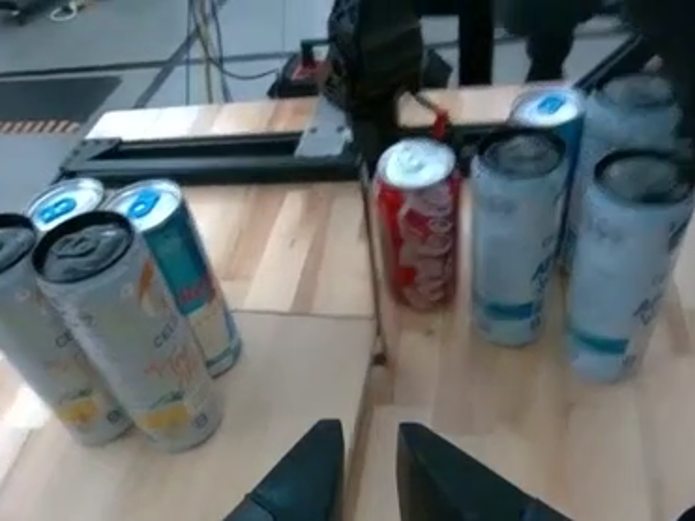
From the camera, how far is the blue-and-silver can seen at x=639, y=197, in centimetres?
32.2
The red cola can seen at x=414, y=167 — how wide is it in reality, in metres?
0.056
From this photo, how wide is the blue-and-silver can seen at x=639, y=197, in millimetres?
54
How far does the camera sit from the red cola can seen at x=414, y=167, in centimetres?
42.3
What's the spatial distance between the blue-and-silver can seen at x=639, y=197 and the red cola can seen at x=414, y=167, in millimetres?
151
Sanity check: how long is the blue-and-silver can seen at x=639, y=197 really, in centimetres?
15.5
